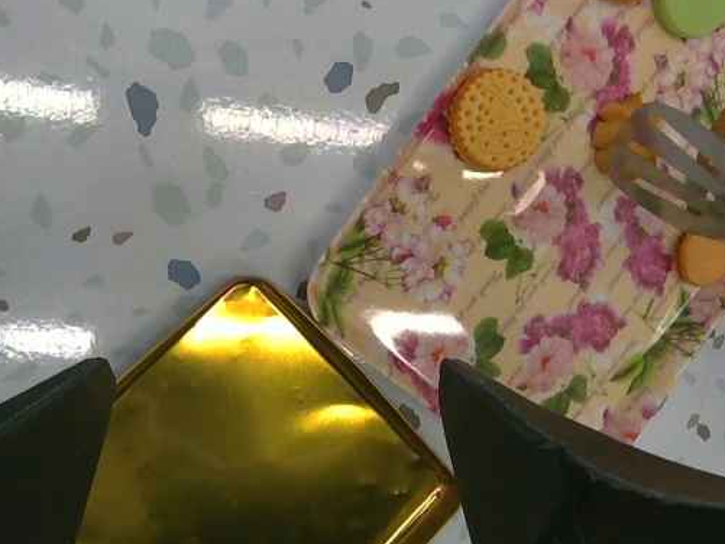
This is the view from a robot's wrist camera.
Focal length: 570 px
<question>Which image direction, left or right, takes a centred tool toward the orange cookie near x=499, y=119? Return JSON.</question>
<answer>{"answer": "right"}</answer>
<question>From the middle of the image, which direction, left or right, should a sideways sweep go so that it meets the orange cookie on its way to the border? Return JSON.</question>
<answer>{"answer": "right"}</answer>
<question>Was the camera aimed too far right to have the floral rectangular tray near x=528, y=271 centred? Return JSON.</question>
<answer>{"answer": "no"}</answer>
